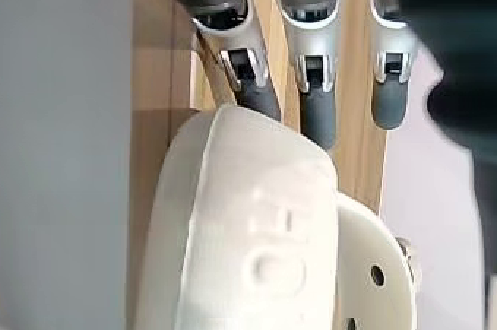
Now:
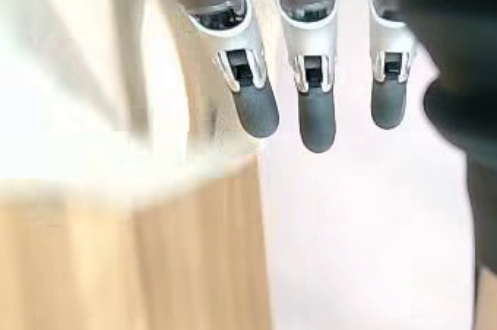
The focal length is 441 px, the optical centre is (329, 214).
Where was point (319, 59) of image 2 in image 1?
on the gripper
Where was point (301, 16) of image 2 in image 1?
on the gripper
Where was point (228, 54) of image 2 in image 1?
on the gripper
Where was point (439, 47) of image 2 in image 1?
on the gripper
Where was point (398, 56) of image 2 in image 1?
on the gripper
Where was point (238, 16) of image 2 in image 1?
on the gripper
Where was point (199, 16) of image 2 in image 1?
on the gripper
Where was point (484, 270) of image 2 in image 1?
on the gripper
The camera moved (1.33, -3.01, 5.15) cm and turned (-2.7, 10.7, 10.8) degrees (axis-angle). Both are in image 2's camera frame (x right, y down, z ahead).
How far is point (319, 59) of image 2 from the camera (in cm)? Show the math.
In image 1: it moves with the camera, so can't triangulate
Depth by eye ≈ 14.6 cm
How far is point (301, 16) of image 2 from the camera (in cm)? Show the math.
In image 1: it moves with the camera, so can't triangulate
Depth by eye ≈ 11.6 cm
